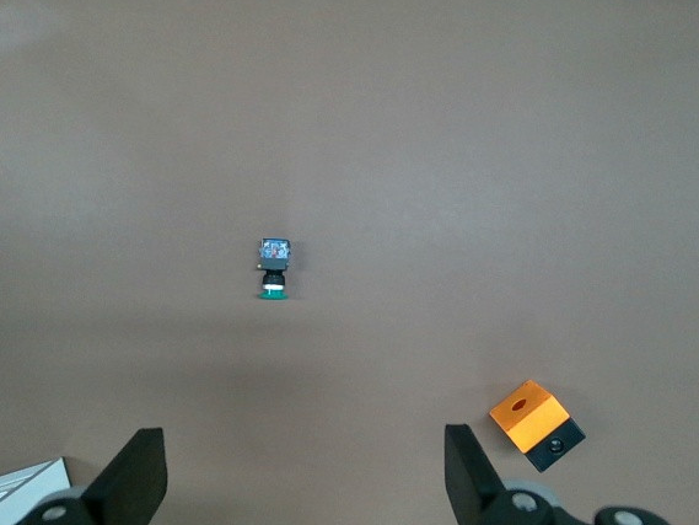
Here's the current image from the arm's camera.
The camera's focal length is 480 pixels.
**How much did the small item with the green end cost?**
Can't tell from the photo.

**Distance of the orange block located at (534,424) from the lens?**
~568 mm

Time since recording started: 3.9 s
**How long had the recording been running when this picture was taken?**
The recording had been running for 3.9 seconds.

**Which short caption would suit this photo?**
A black gripper hovers over a plain grey-beige surface holding an orange-and-black block and a small part with a green end.

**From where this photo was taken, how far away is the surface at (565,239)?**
~634 mm

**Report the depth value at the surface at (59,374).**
~644 mm

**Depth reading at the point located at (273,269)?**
~611 mm

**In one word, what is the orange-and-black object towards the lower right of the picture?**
Block

